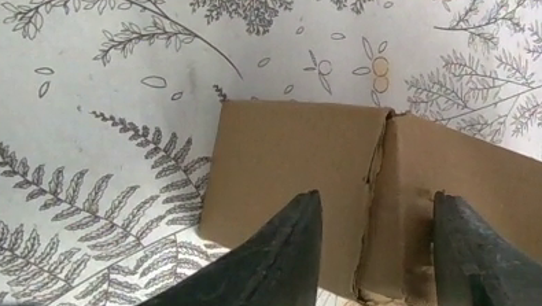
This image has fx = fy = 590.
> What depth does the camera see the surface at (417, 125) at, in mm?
Close to 156mm.
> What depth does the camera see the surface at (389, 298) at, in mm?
Close to 141mm.
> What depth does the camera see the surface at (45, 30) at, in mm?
Close to 193mm.
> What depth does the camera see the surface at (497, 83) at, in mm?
Close to 312mm.
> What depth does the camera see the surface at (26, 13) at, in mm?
Close to 190mm.
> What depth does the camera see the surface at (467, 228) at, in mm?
Close to 109mm.
